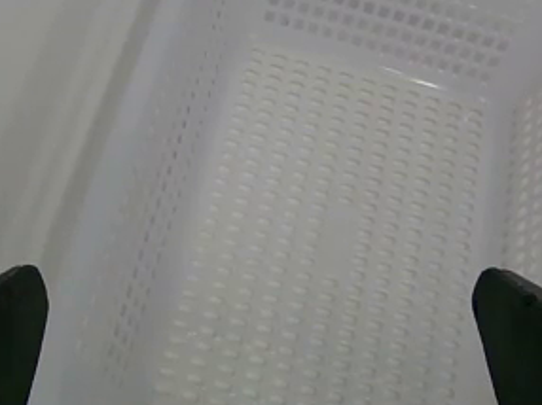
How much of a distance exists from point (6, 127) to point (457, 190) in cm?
29.2

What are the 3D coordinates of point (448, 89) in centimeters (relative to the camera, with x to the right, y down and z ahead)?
(12.4, -7.9, 51.8)

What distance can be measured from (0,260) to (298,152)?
19.3cm

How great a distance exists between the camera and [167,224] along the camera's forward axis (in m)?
0.430

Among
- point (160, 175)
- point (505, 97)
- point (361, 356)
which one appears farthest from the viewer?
point (505, 97)

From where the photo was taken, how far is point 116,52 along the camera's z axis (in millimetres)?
498

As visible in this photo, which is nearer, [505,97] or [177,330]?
[177,330]

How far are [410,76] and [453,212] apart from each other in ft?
0.342

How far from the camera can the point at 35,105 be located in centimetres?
47.1

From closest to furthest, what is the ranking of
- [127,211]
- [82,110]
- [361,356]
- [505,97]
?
[127,211] → [361,356] → [82,110] → [505,97]

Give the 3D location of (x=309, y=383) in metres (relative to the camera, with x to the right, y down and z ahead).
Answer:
(0.022, 0.102, 0.418)

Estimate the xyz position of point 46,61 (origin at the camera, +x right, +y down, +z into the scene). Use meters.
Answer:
(-0.148, -0.093, 0.487)

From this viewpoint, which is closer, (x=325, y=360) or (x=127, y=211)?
(x=127, y=211)

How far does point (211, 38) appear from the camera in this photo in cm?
46.0

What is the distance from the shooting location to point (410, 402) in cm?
42.2

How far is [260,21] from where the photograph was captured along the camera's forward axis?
0.504 m

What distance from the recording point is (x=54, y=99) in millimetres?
475

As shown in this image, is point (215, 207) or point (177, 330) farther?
point (215, 207)

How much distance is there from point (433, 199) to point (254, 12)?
17.3 centimetres

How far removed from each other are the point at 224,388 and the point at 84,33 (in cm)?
25.7

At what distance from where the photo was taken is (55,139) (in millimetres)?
464

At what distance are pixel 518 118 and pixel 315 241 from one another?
16.9 cm

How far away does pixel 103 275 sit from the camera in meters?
0.341
